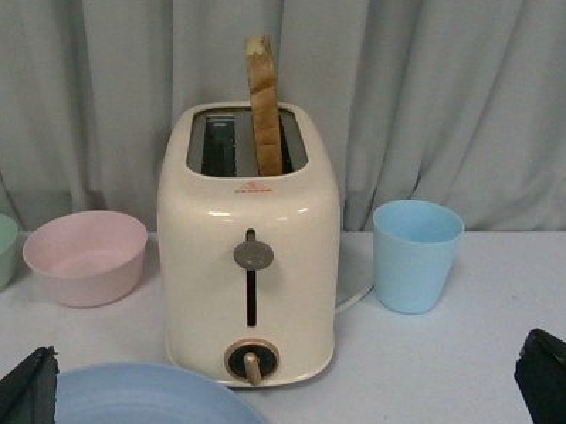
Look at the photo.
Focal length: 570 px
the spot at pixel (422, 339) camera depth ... 495 millimeters
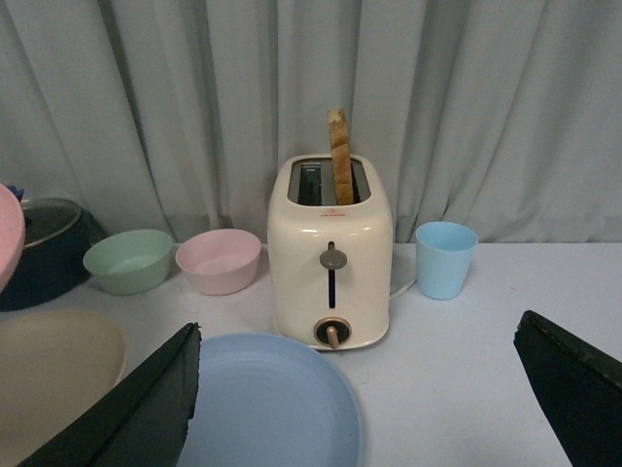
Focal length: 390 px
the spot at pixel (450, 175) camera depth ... 542 millimeters
